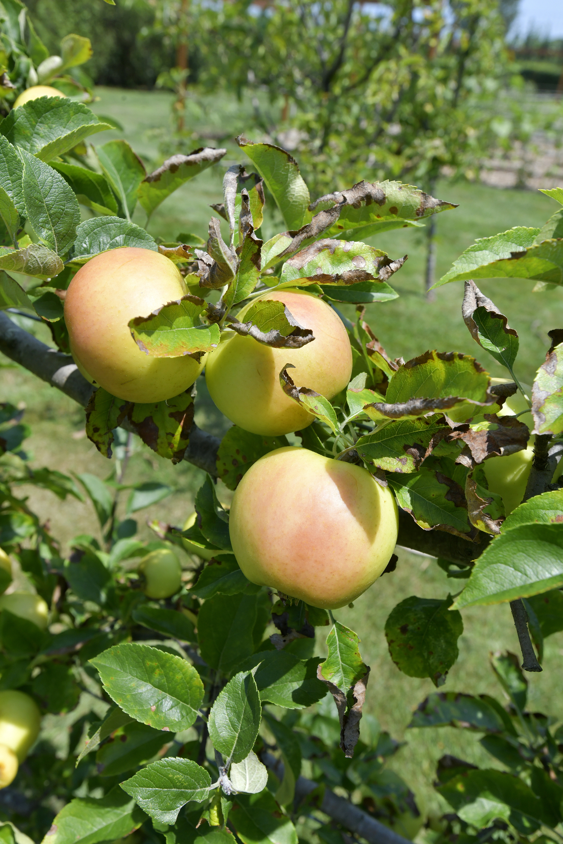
Width-wise, the shaded leaf at [151, 685] comes in at 0.038m.
Measured from the camera, the leaf with brown spots at [424, 637] is 0.448m away.
The brown withered leaf at [347, 711] and the shaded leaf at [151, 685] differ in depth, and the closer of them is the brown withered leaf.
To fit around the leaf with brown spots at [424, 637], the fingers should spread 0.042m.
The estimated depth of the green leaf at [378, 208] from the camera is 0.399m.
Edge to edge, the cluster of apples at [287, 485] spans 0.135m.
The distance between the lens and the cluster of apples at [287, 485] is 0.362m.
